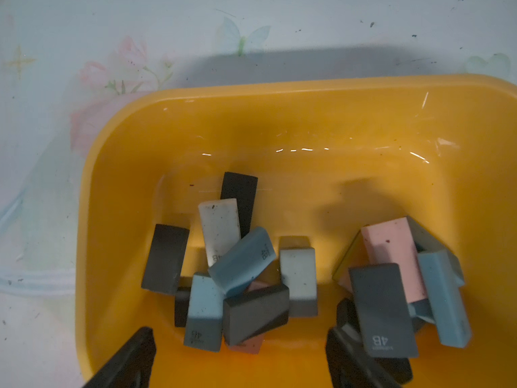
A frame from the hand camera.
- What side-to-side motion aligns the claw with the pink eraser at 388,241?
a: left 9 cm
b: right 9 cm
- b
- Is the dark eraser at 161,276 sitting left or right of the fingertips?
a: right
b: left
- b
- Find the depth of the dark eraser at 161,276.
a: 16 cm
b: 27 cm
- a
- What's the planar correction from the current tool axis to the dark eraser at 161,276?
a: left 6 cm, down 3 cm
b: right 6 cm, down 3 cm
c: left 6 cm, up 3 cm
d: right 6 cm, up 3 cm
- a
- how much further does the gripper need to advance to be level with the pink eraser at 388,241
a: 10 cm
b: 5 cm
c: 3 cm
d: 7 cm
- b
